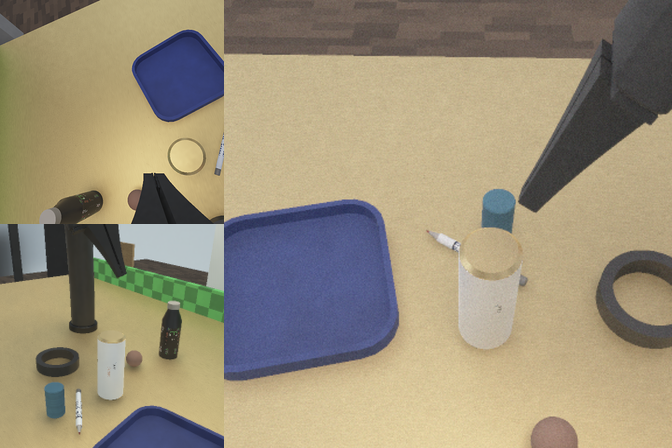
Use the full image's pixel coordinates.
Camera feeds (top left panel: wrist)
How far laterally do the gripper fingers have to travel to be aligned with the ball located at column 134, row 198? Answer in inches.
Around 0.5 in left.

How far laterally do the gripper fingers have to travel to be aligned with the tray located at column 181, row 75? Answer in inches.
Around 4.2 in right.

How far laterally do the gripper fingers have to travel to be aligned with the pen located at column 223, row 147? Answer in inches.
Around 6.6 in right.

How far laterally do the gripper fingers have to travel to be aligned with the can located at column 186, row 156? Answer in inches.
Around 2.4 in right.

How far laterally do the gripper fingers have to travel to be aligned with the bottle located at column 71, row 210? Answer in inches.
Around 4.7 in left.

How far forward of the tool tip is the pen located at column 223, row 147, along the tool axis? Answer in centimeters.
Close to 19.0 cm.

